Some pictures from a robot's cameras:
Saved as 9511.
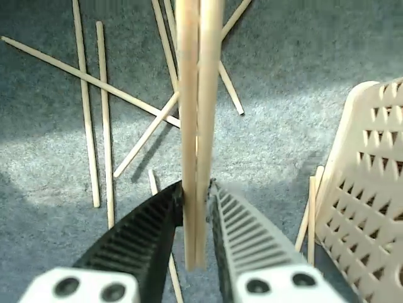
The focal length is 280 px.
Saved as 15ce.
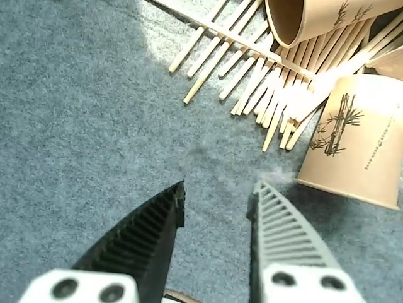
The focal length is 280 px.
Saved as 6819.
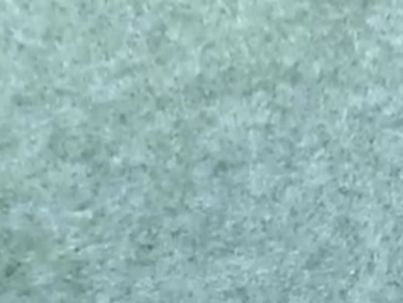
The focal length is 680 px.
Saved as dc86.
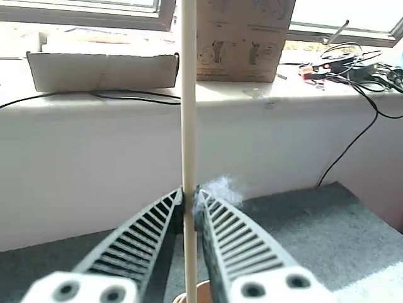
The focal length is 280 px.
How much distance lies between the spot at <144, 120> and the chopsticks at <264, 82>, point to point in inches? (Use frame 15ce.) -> 4.9 inches
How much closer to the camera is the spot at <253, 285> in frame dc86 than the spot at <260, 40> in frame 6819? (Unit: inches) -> 3.6 inches
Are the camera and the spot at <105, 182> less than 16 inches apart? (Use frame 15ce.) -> yes
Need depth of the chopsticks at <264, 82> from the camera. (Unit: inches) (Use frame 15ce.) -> 10.3 inches
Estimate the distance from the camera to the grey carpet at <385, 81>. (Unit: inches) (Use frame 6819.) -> 6.4 inches
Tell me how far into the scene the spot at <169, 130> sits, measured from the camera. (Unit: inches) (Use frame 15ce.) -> 11.2 inches
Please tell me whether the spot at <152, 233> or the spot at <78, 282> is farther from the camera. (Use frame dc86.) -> the spot at <152, 233>
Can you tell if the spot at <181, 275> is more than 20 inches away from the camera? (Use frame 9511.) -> no
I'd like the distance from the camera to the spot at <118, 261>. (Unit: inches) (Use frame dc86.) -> 3.4 inches
